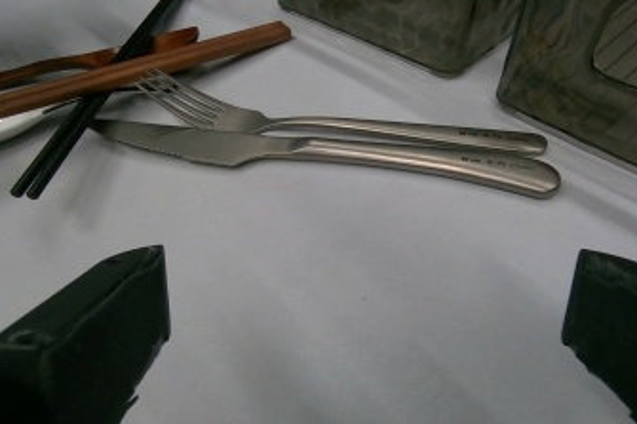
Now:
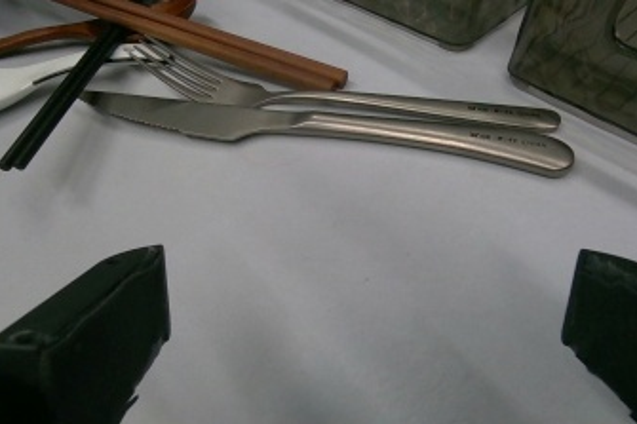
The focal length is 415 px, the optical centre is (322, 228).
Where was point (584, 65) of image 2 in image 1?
[567, 92]
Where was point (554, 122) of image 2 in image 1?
[541, 146]
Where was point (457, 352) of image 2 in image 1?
[451, 368]
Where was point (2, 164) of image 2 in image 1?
[15, 191]
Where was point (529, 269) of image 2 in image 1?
[519, 287]
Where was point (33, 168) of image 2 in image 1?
[44, 196]
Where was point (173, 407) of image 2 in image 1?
out of view
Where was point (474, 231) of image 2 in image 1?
[466, 250]
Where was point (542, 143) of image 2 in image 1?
[530, 166]
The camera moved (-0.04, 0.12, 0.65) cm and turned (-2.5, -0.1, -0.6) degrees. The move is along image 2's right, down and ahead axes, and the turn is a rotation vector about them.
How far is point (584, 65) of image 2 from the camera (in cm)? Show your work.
Match in image 1: (567, 92)
Lens distortion: small
Without the rotation = (567, 92) rotated by (2.5, 0.1, 0.6) degrees = (573, 74)
Shift in x = 573 - 584 = -11 px
Pixels from centre = 573 - 322 = 251 px
Depth = (focal length * move right - pixels from centre * move ahead) / shift = (415 * (-0.04) - 251 * 0.65) / (-11) = (-16.6 - 163.15) / (-11) = -179.75 / (-11) = 16.3 cm
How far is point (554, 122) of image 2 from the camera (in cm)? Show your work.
Match in image 1: (541, 146)
Lens distortion: small
Without the rotation = (541, 146) rotated by (2.5, 0.1, 0.6) degrees = (545, 129)
Shift in x = 545 - 554 = -9 px, too small to triangulate
Depth by eye ~ 16.8 cm
